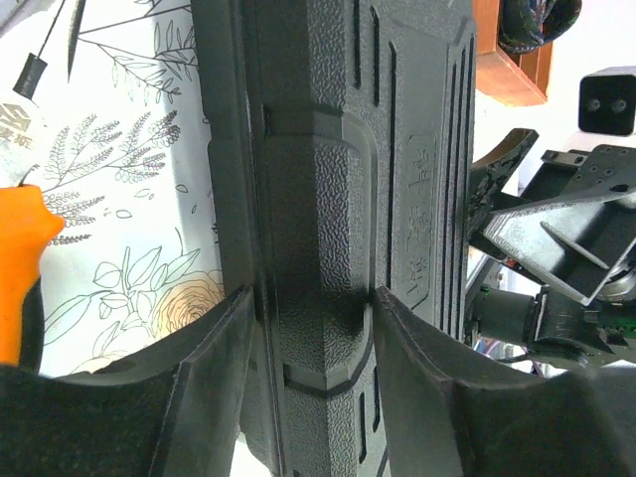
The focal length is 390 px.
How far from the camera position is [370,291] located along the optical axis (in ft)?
0.47

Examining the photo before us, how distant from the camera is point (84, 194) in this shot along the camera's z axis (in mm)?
123

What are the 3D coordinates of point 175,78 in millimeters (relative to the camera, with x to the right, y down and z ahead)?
(-54, -62, 143)

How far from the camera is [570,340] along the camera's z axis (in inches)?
15.41

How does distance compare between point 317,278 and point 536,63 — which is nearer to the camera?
point 317,278

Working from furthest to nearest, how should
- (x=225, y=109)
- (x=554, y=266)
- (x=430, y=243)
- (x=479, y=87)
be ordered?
(x=479, y=87), (x=554, y=266), (x=430, y=243), (x=225, y=109)

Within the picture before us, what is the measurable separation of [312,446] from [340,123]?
113 mm

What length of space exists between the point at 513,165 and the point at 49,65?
29.6 cm

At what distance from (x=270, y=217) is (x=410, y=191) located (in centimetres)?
6.7

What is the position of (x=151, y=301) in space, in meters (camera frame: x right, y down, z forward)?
(-0.064, 0.022, 0.147)

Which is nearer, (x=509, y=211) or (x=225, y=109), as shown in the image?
(x=225, y=109)

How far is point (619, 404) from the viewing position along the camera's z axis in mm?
33

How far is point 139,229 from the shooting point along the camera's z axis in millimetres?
139

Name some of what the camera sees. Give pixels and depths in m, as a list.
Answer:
- orange handle (18,258): 0.097 m
- case (318,199): 0.117 m

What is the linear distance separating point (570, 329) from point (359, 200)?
378 mm

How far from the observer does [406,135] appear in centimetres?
15.2

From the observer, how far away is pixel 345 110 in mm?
114

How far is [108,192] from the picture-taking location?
12.9cm
